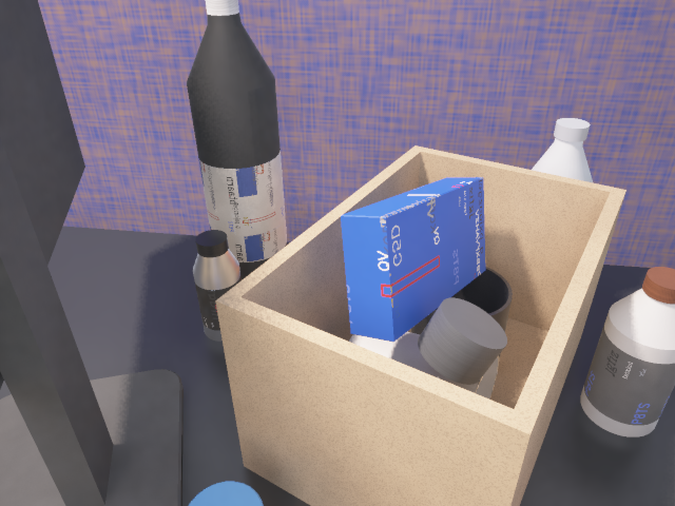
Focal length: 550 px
1. Between the point at [302, 364] and the point at [508, 397], how far is it? Measure in inches.
9.8 inches
2. Depth to the box at pixel [411, 254], please. Measure in inches.
15.2 inches
3. Is the bottle at pixel [237, 138] more distant from the camera than 10 inches?
yes
4. what depth is the point at [640, 172] at
Measure in inches.
31.2 inches
5. The point at [486, 416] is how far from the camera? Measure in inches.
10.6 inches
6. The point at [508, 397]: less than 12 inches from camera?
no
7. What depth does the camera see the point at [161, 166] at? Measure in inches.
35.7 inches
8. Report the depth value at the point at [302, 364]. Measure in inches.
13.1 inches
